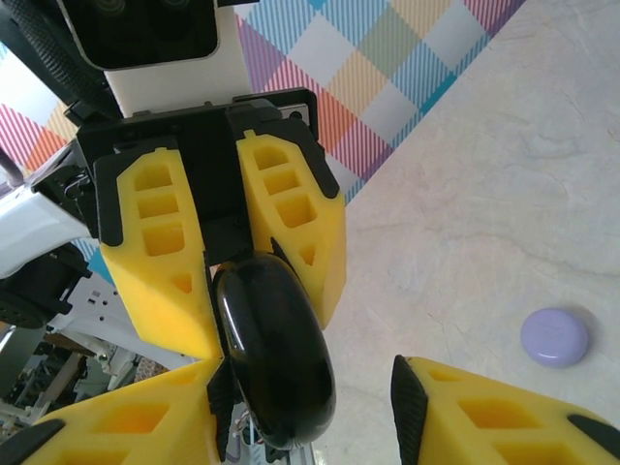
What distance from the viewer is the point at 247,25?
0.63m

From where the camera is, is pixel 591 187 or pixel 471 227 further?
pixel 471 227

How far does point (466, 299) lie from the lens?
41.7 cm

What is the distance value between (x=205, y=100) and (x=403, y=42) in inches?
25.28

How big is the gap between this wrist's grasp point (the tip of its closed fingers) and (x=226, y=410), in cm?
2.1

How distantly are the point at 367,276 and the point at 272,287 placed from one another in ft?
1.68

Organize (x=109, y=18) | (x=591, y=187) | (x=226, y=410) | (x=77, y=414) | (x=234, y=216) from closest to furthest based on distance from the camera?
(x=77, y=414) < (x=226, y=410) < (x=109, y=18) < (x=234, y=216) < (x=591, y=187)

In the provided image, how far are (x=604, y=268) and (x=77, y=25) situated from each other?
1.297ft

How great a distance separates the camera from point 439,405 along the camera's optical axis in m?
0.07

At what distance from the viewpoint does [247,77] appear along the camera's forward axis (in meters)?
0.15

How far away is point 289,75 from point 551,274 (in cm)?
52.2

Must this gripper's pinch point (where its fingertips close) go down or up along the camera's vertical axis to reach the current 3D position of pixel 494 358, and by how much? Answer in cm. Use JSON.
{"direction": "down", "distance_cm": 8.3}

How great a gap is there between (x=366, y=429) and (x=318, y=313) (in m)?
0.40

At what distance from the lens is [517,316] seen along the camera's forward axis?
1.186 feet

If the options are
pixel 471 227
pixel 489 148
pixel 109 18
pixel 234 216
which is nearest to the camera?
pixel 109 18

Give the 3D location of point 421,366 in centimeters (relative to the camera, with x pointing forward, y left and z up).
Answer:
(8.1, -2.5, -2.8)

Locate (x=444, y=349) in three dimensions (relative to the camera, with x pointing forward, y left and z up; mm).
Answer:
(407, -149, -124)

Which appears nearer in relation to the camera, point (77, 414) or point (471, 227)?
point (77, 414)

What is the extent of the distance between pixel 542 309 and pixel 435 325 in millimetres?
126

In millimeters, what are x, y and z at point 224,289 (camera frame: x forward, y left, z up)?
(85, 18, -12)

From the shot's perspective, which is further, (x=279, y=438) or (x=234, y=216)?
(x=234, y=216)

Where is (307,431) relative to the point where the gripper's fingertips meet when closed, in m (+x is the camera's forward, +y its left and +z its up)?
(-0.013, 0.001, -0.006)

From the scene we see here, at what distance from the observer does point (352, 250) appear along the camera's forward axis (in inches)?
25.60

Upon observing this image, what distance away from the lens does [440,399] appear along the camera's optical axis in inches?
2.63

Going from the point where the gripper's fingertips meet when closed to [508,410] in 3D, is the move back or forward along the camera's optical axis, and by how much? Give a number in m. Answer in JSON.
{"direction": "back", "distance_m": 0.026}

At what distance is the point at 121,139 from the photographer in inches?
5.22

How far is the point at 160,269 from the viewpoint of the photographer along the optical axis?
93 mm
